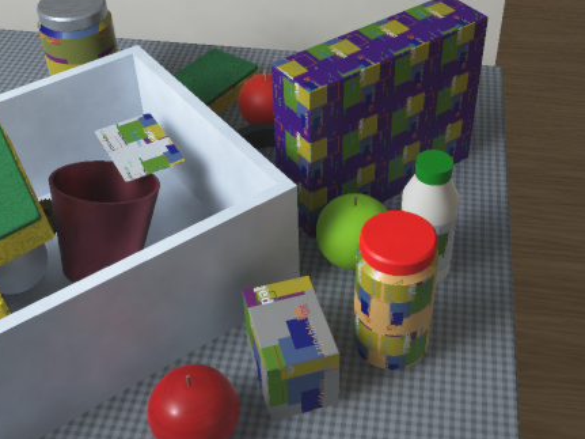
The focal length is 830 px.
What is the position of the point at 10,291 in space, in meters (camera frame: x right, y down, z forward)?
(-0.234, 0.059, 0.708)

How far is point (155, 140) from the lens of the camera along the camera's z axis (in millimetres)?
746

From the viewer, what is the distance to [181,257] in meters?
0.612

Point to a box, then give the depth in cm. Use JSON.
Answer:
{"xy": [378, 103], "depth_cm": 71.6}

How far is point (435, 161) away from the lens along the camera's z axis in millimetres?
662

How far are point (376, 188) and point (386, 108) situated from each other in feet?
0.299

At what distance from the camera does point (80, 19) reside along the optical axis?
79.8cm

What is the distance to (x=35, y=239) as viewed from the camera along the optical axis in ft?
2.082

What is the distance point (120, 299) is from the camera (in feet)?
1.964

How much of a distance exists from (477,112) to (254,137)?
0.252 meters

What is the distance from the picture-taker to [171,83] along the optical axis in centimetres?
75.2

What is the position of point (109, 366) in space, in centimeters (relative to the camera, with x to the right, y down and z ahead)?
(-13.6, 10.9, 63.2)

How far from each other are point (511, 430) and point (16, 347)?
1.171 ft

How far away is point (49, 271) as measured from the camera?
750 millimetres

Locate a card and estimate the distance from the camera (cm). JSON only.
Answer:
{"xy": [139, 147], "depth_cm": 74.0}
